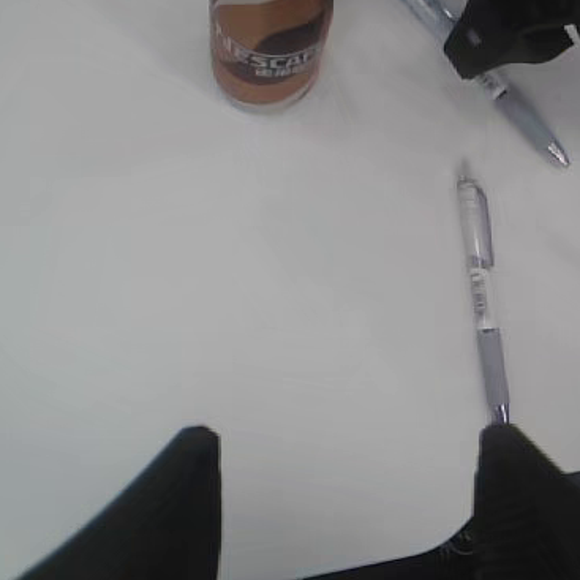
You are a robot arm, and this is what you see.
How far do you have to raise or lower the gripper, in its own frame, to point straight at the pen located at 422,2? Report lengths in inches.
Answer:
up by 2.3
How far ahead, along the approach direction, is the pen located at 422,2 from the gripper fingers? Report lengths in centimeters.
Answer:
37.1
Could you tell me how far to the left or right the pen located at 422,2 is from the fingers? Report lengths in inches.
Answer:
right by 1.8
